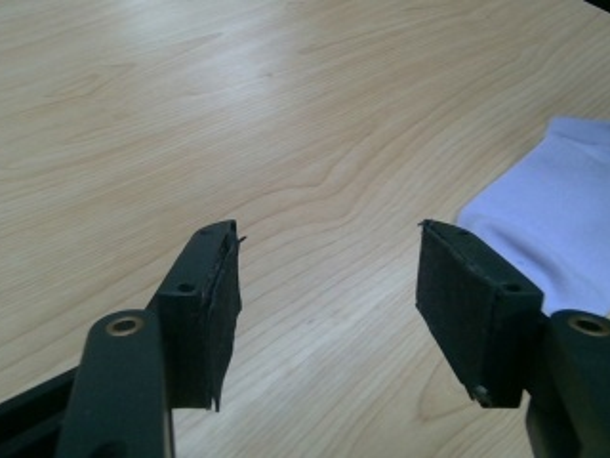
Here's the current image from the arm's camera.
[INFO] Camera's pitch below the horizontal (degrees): 55
